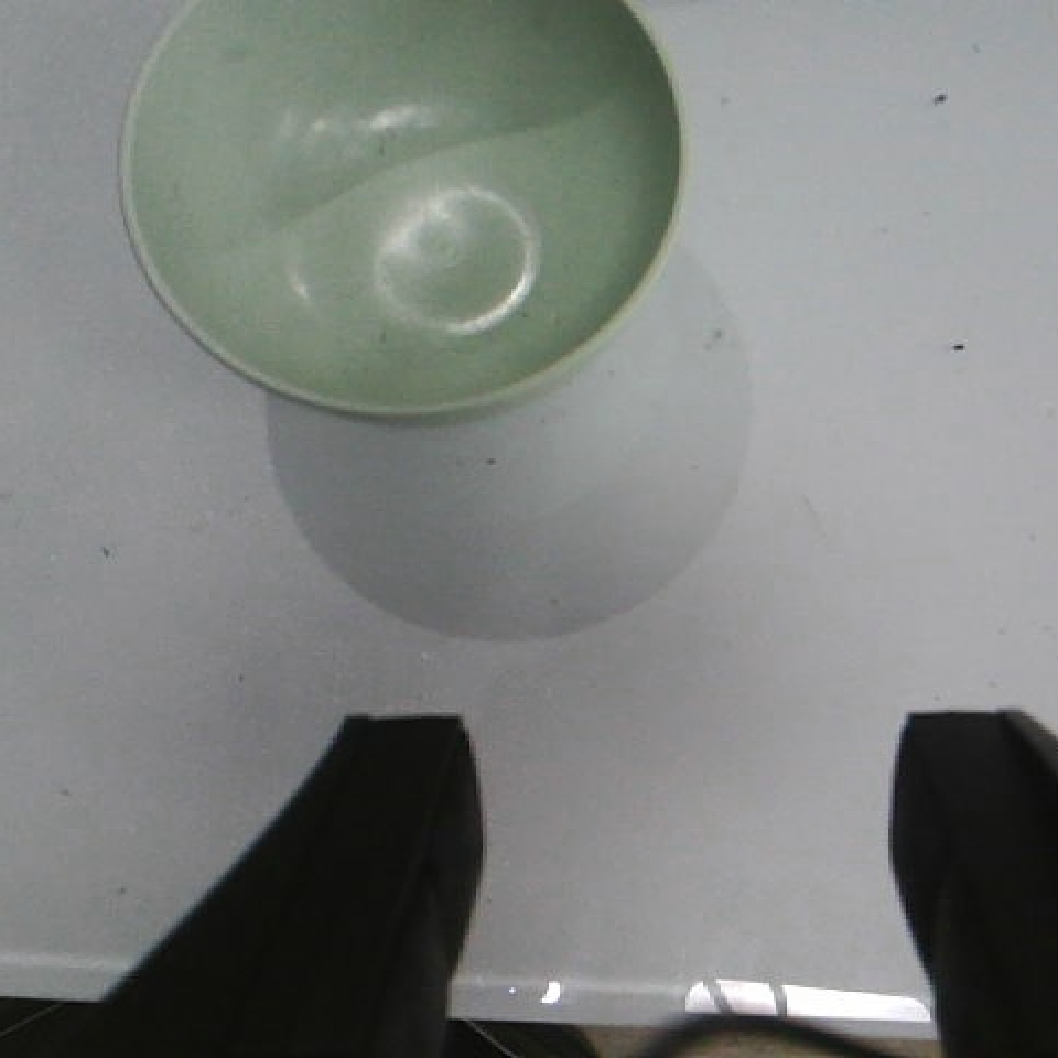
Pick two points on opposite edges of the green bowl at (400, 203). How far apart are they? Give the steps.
Real size ≈ 13.2 cm
Edges: (124, 208), (675, 208)
Size in pixels = 675 - 124 = 551 px
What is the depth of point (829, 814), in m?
0.289
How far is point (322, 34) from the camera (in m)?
0.302
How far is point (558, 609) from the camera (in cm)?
29.9
